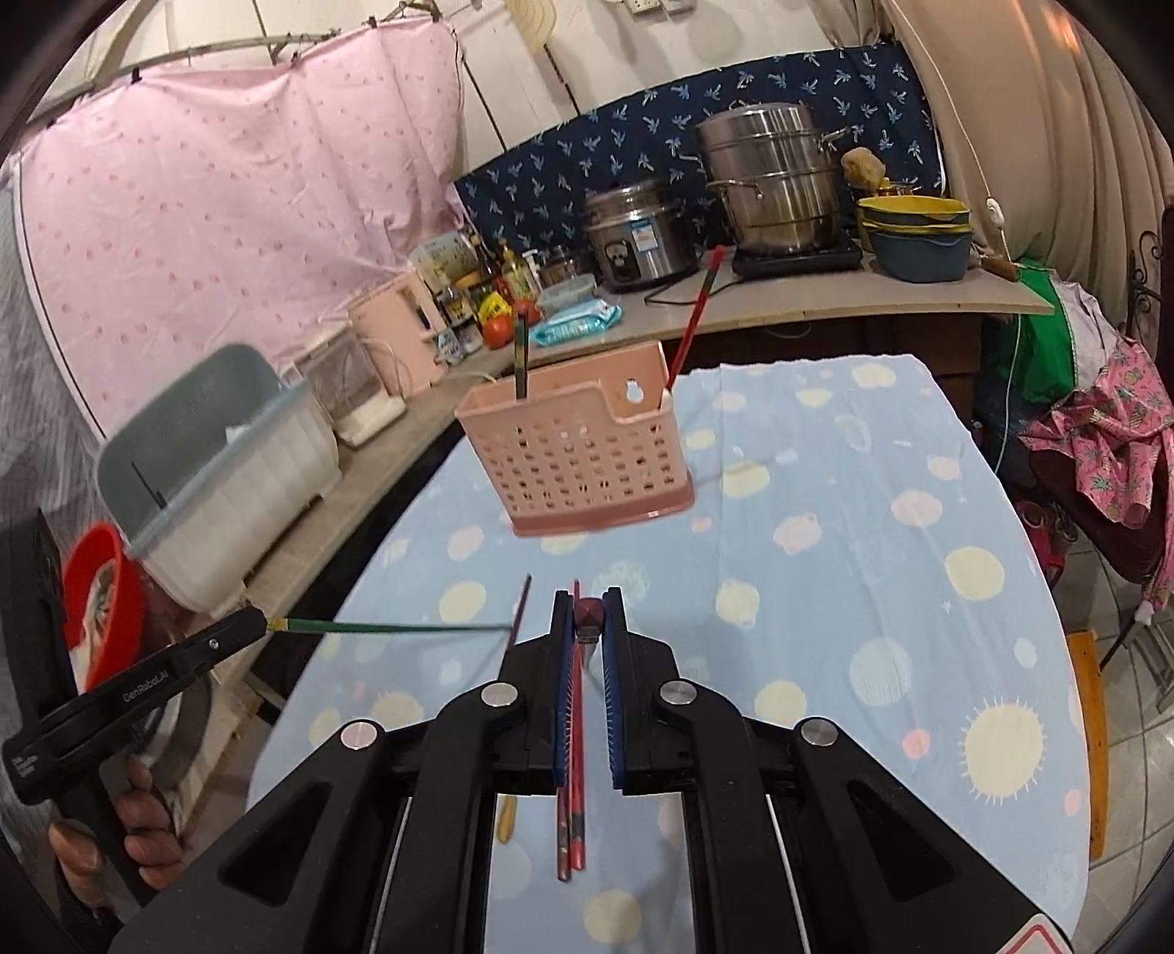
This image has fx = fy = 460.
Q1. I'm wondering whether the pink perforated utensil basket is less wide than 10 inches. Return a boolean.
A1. True

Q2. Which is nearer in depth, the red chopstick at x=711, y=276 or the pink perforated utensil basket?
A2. red chopstick

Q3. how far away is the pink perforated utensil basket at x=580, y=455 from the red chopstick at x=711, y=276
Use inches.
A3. 7.3

